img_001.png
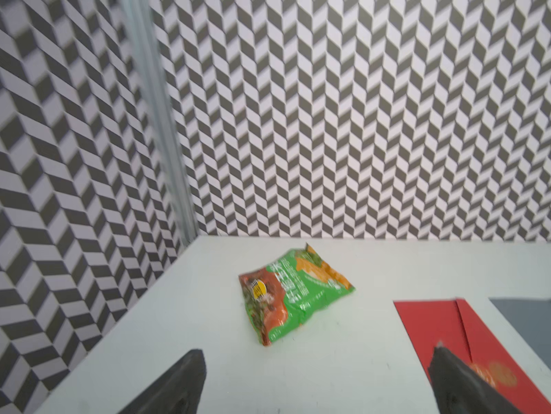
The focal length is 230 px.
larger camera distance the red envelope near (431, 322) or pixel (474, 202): Pixel (474, 202)
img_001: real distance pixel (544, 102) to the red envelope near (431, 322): 43.8 cm
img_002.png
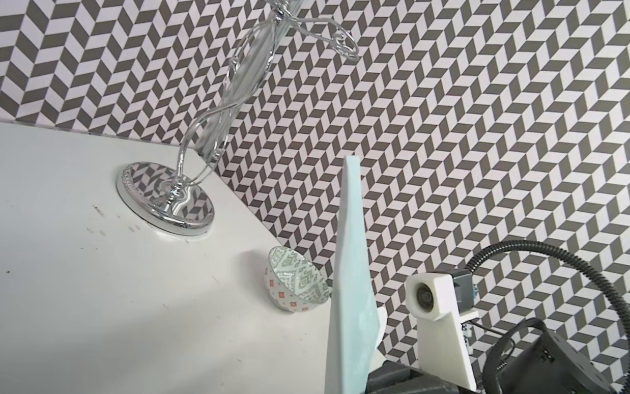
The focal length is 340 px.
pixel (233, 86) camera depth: 78.0 cm
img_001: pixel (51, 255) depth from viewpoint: 30.3 cm
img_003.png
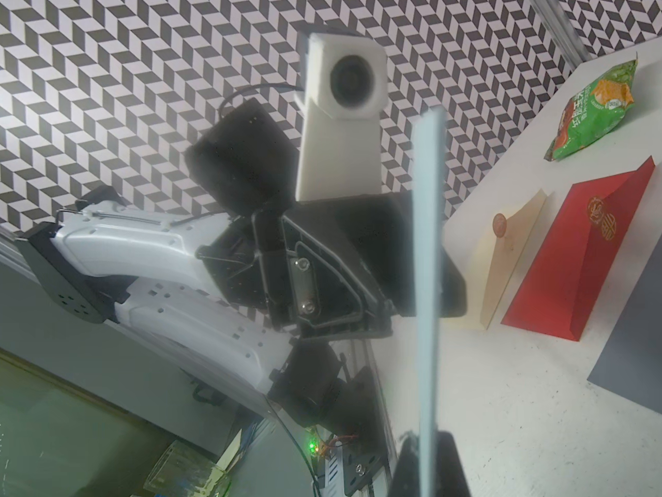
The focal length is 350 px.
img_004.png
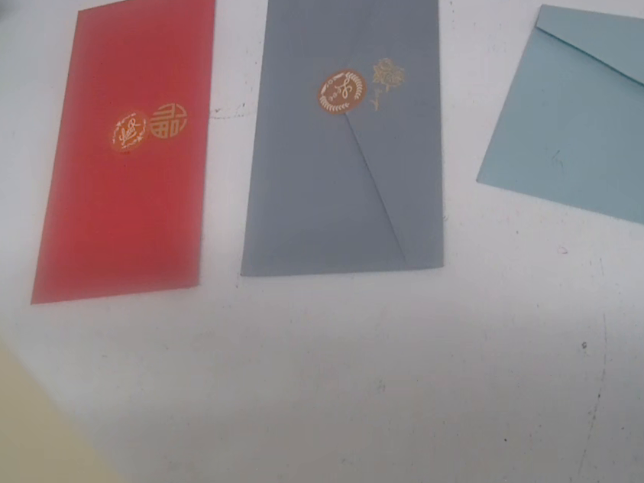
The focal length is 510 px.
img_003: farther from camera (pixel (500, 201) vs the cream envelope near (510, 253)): Pixel (500, 201)
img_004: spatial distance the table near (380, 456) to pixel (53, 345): 19.8 cm
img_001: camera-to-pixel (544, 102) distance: 37.1 cm
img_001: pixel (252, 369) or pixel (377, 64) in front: Pixel (252, 369)
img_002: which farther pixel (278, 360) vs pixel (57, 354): Pixel (278, 360)
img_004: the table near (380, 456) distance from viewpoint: 23.1 cm
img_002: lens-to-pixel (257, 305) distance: 51.2 cm
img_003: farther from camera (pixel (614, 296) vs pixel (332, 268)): Pixel (614, 296)
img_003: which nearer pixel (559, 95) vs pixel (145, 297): Pixel (145, 297)
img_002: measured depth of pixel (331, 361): 10.3 cm
